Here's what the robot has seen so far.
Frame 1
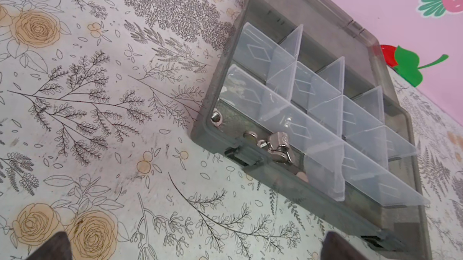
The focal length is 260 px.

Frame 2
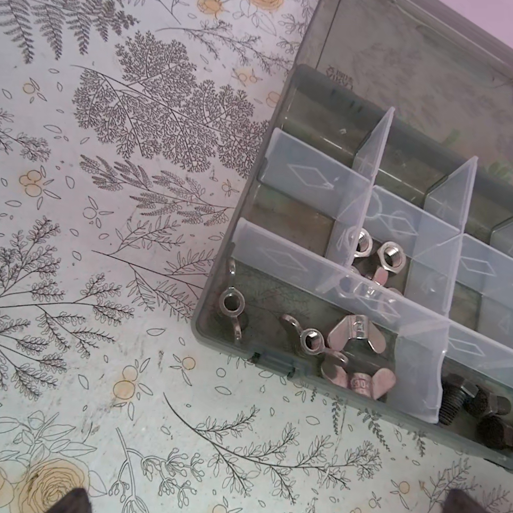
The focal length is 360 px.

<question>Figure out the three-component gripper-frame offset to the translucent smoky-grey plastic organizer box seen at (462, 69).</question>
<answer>Roughly 208 mm right, 125 mm up and 372 mm forward.</answer>
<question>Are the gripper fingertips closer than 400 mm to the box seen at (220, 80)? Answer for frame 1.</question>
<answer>yes</answer>
